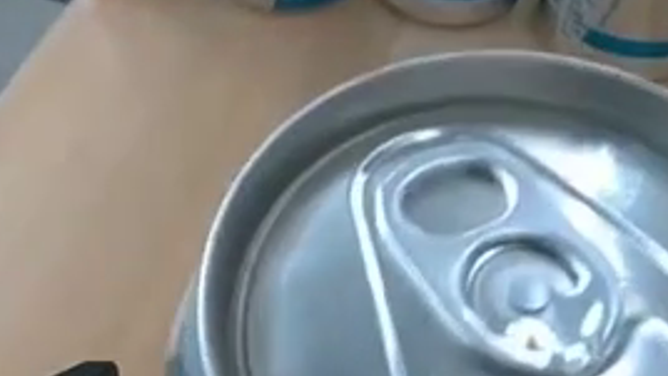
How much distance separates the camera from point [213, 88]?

Around 0.249 metres

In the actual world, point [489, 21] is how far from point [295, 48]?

Around 0.061 metres

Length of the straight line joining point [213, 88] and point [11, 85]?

Around 0.061 metres

